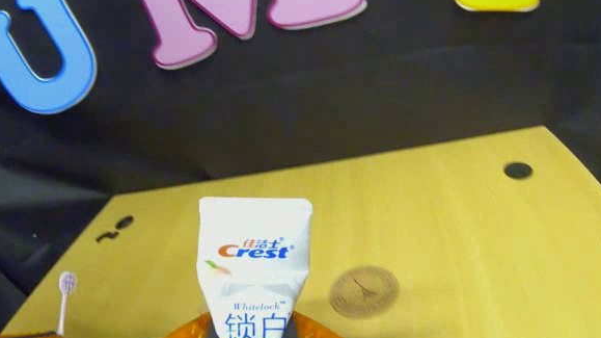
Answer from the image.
Q: For the log: distance between the surface at (276, 108) and the white toothpaste tube at (254, 277)?
(A) 13 in
(B) 20 in
A: B
Q: how far away is the coaster at (363, 291) from the camera in this shot
(A) 16 in
(B) 32 in
(C) 44 in
(D) 22 in
A: A
Q: Please tell me the depth of the white toothpaste tube at (254, 277) as seen from the camera.
(A) 5 in
(B) 14 in
(C) 8 in
(D) 3 in
A: A
Q: Does the surface at (422, 3) appear closer to the camera than the surface at (484, 78) in this picture?
(A) No
(B) Yes
A: B
Q: What margin of depth does the surface at (189, 89) have over the surface at (411, 258)?
(A) 5 in
(B) 14 in
(C) 9 in
(D) 3 in
A: A
Q: The surface at (27, 173) further away than the surface at (304, 59)?
(A) No
(B) Yes
A: B
Q: What distance is the surface at (276, 108) from the camera at?
(A) 24 in
(B) 16 in
A: A
